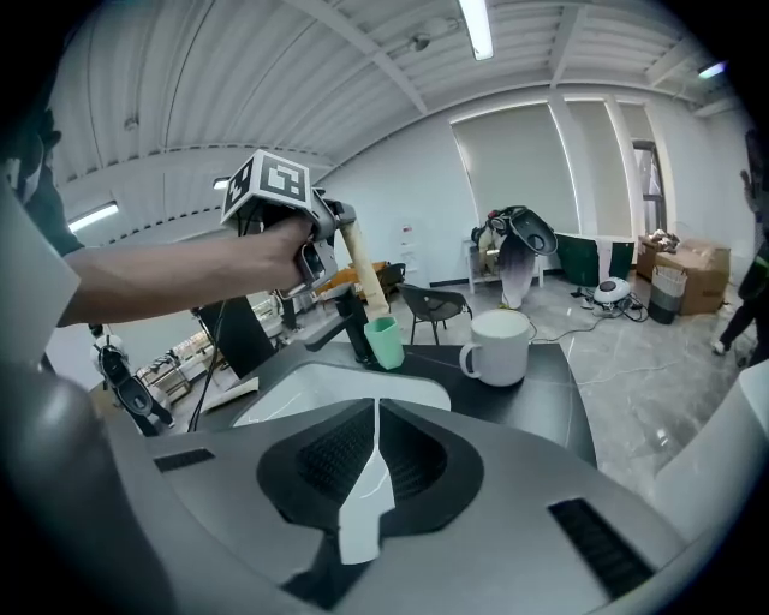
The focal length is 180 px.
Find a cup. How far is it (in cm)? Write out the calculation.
Position in the image: (385, 342)
Edges: (372, 349), (401, 335)
Span in the image = sqrt((401 - 372)**2 + (349 - 335)**2) = 32 px
True span ~ 5.9 cm
Depth = focal length * true span / span in the image = 180 * 5.9 / 32 = 33.2 cm
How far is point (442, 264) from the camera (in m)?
2.887
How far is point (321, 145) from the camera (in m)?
2.261
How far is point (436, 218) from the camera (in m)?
2.608
